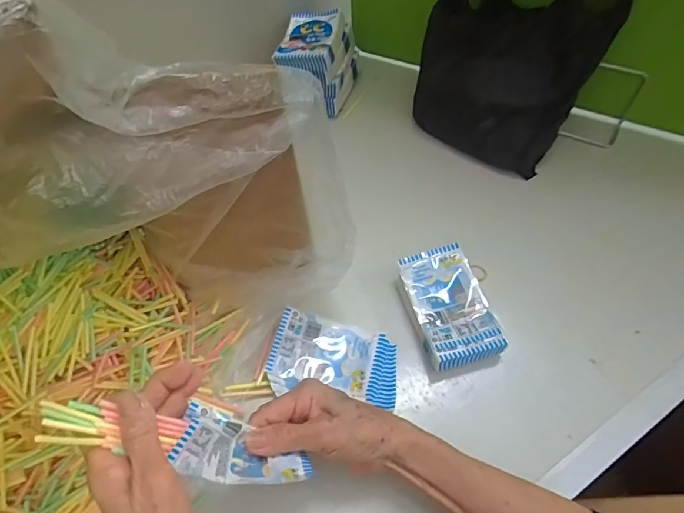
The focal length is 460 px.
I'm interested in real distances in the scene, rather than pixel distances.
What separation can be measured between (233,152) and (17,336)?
303mm

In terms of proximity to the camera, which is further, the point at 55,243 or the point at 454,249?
the point at 454,249

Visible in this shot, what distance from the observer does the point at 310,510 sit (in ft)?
1.288

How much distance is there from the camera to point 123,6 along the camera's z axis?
67.3 centimetres

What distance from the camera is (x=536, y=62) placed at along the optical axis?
519mm

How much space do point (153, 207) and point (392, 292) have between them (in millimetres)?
280

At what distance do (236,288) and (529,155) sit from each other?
38.0 centimetres

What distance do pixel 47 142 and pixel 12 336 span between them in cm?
26.8

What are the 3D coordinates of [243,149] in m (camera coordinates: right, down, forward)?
(-0.064, -0.069, 0.296)

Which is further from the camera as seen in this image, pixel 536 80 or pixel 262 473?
pixel 536 80

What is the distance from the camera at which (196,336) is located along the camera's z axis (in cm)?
45.6

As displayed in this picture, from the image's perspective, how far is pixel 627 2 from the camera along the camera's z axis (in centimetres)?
48.2

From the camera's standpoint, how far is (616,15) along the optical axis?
487 millimetres

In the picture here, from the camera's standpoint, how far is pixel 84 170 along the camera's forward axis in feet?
0.844

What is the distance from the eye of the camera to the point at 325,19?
605mm

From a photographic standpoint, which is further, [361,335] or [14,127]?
[361,335]

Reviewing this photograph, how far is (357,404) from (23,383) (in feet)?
1.009

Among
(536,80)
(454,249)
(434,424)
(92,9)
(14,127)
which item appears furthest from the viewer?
(92,9)

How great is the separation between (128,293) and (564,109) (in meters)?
0.525

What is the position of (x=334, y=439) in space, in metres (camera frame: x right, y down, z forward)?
(-0.006, 0.132, 0.331)

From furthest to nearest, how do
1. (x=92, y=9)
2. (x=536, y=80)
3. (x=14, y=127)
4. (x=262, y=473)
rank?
(x=92, y=9), (x=536, y=80), (x=262, y=473), (x=14, y=127)

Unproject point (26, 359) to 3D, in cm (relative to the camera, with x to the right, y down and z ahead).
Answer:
(-29.5, 9.6, 41.5)

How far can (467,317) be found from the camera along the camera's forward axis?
0.451 m
